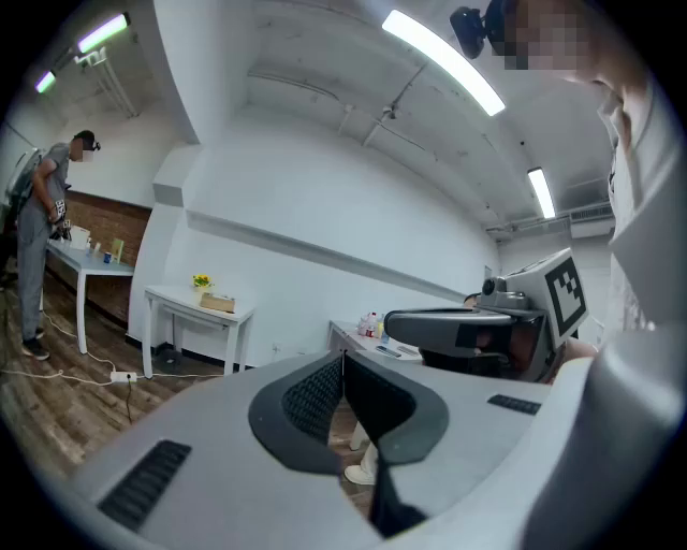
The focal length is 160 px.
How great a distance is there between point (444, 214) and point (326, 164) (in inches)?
77.63

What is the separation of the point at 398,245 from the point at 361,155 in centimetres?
127.5

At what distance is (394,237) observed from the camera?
1877mm

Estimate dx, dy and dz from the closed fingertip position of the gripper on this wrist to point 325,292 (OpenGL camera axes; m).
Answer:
(-0.198, -0.155, -1.576)

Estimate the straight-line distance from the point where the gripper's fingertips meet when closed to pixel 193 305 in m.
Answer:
1.21

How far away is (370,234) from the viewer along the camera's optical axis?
69.43 inches

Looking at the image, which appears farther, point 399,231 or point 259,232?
point 399,231

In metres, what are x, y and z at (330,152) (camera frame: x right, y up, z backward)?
(-0.165, 1.452, -1.675)

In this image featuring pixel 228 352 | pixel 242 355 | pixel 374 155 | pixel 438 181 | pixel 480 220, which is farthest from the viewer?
pixel 480 220

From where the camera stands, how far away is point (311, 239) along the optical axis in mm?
1529

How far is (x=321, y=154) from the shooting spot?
163.6 cm

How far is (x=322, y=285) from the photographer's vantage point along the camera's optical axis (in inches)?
66.10

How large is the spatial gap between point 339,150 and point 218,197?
4.827ft

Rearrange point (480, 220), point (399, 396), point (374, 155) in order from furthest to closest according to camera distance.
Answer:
1. point (480, 220)
2. point (374, 155)
3. point (399, 396)

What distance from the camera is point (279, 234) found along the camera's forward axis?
4.703ft

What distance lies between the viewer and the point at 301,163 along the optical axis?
60.84 inches

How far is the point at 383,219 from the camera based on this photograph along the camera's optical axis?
1.84 metres

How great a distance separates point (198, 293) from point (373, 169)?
2358 millimetres

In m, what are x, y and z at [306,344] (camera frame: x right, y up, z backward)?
(-0.390, -0.746, -1.590)

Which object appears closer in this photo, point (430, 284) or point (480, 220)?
point (430, 284)

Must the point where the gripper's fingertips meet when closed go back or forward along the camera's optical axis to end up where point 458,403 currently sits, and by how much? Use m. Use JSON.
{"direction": "back", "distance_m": 0.065}

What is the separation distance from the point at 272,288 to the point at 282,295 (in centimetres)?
12.9

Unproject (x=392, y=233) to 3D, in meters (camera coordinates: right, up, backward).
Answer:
(0.582, 0.474, -1.872)

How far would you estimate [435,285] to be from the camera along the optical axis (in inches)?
83.12

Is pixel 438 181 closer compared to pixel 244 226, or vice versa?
pixel 244 226

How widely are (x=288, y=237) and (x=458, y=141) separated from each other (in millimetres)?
2447

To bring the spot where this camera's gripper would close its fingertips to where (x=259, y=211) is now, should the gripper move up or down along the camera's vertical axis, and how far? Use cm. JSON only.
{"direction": "up", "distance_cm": 63.7}
